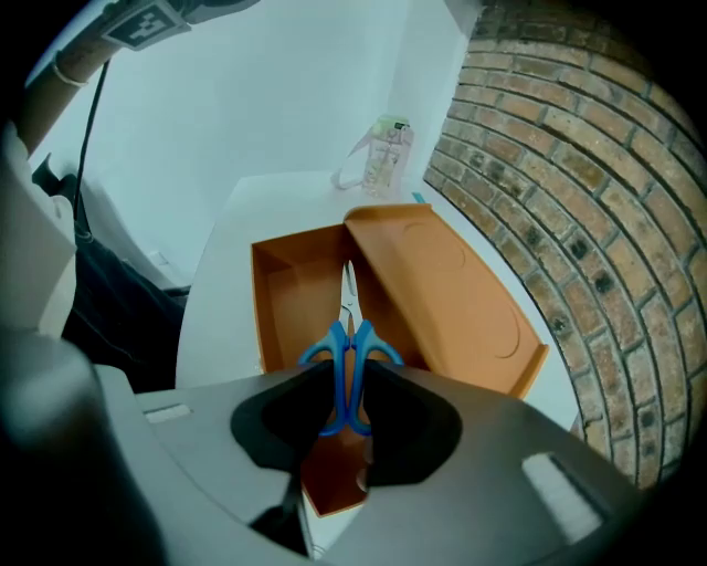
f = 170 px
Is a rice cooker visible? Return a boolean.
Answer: False
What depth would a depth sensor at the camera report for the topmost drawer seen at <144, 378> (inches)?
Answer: No topmost drawer visible.
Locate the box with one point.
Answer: <291, 305>
